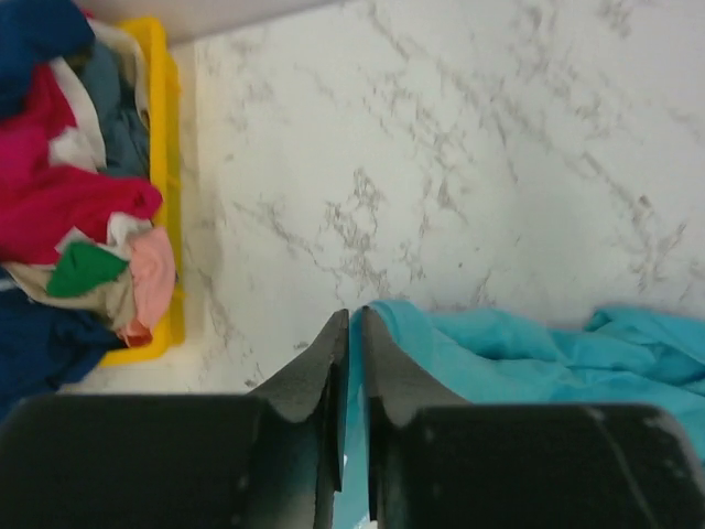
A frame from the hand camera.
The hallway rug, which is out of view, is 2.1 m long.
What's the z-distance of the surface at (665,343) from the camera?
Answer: Approx. 356 mm
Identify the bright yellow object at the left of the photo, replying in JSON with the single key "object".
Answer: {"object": "basket"}
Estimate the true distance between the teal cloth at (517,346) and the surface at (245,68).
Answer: Approx. 430 mm
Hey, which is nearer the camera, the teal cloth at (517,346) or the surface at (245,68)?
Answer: The teal cloth at (517,346)
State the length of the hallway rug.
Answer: The hallway rug is 2.1 m long.
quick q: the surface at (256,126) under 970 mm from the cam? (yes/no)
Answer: Yes
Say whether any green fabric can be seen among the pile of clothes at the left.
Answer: Yes, there is a piece of green fabric in the pile.
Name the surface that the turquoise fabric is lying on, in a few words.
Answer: a white marble-patterned surface
